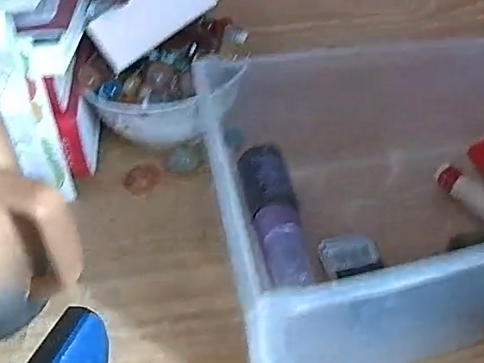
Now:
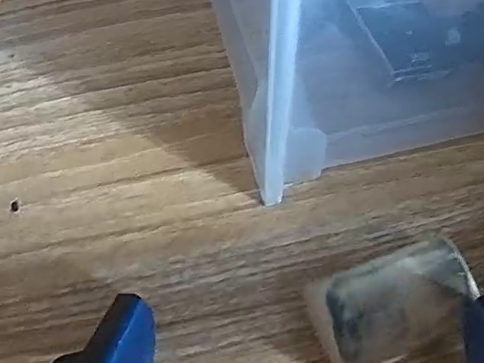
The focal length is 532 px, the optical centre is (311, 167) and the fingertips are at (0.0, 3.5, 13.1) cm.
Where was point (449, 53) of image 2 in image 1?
[387, 317]
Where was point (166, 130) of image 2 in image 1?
[196, 359]
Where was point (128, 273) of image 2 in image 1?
out of view
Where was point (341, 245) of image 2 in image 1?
out of view
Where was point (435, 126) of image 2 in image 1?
[380, 359]
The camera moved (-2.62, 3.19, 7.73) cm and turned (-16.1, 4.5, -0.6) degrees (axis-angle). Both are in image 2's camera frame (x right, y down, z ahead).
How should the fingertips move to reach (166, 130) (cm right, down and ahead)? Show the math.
Match in image 1: (196, 359)
Lens distortion: too large to triangulate
Depth by eye ~ 15.6 cm
Right of the camera = (x - centre x) * depth / focal length = (166 - 311) * 15.6 / 532 = -4.3 cm
Down from the camera = (y - centre y) * depth / focal length = (130 - 167) * 15.6 / 532 = -1.1 cm
From the fingertips = (right, down, depth) - fingertips = (-4.3, -1.1, 15.6) - (0.0, 3.5, 13.1) = (-4.3, -4.6, 2.5) cm
Between the fingers? no
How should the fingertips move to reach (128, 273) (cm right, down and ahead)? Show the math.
Match in image 1: out of view, so can't triangulate
Depth by eye ~ 12.9 cm
Right of the camera ~ -4.7 cm
Down from the camera ~ 2.7 cm
From the fingertips = (right, down, depth) - fingertips = (-4.7, 2.7, 12.9) - (0.0, 3.5, 13.1) = (-4.7, -0.8, -0.2) cm
Between the fingers? maybe
